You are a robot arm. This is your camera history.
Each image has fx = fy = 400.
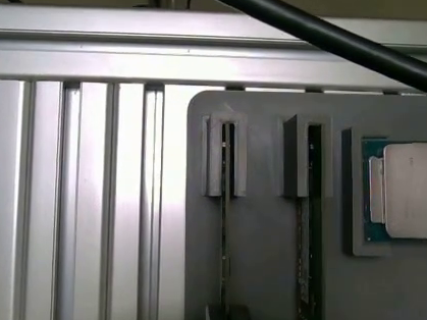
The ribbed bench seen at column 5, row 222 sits 184 mm from the camera.
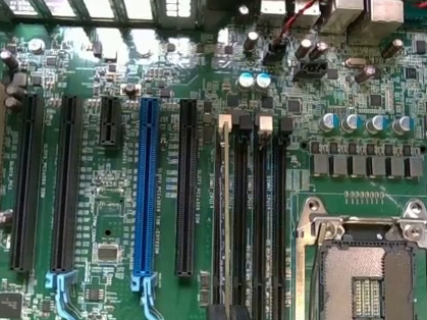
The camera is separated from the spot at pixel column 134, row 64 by 220 mm.
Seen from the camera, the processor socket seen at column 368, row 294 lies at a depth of 210 mm.
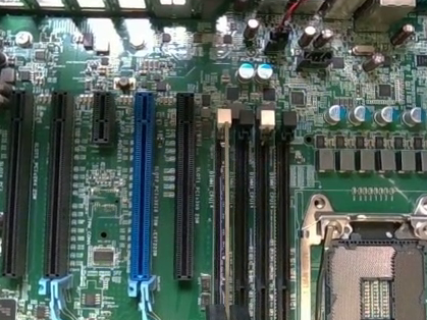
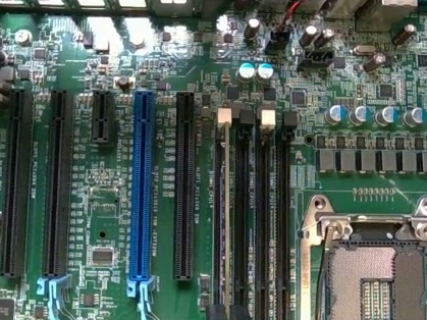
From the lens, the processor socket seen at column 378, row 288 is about 199 mm away.
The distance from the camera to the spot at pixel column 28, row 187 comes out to 195 mm.
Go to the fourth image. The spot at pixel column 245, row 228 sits 199 mm from the camera.
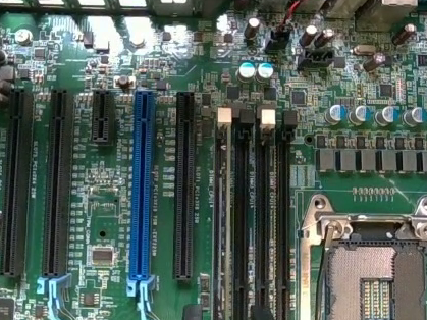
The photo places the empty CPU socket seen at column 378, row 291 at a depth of 200 mm.
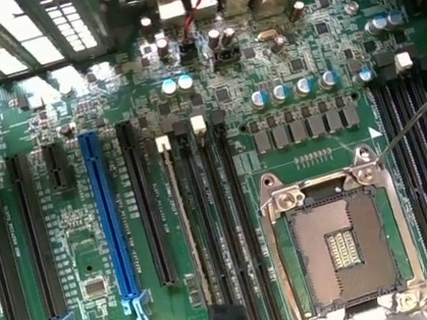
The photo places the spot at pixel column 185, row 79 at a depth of 220 mm.
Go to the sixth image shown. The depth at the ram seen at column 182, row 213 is 217 mm.
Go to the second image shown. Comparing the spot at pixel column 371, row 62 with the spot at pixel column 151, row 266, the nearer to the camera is the spot at pixel column 151, row 266.
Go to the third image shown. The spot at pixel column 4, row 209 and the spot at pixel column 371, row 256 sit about 182 mm from each other.
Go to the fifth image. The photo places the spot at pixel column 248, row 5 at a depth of 212 mm.
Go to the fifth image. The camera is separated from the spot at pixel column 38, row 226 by 193 mm.
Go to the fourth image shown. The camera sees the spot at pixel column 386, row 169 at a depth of 203 mm.
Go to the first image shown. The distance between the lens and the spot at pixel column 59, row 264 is 187 mm.
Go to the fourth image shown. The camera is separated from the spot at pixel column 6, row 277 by 189 mm.
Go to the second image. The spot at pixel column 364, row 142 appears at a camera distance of 223 mm.
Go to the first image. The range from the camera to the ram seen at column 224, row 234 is 170 mm.
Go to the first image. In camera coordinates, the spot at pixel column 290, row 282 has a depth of 183 mm.
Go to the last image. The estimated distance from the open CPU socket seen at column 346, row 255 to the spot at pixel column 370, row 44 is 121 mm.
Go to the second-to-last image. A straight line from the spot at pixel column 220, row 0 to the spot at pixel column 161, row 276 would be 145 mm long.
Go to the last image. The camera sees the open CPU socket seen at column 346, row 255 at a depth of 222 mm.
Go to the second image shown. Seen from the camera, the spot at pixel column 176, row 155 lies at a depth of 214 mm.
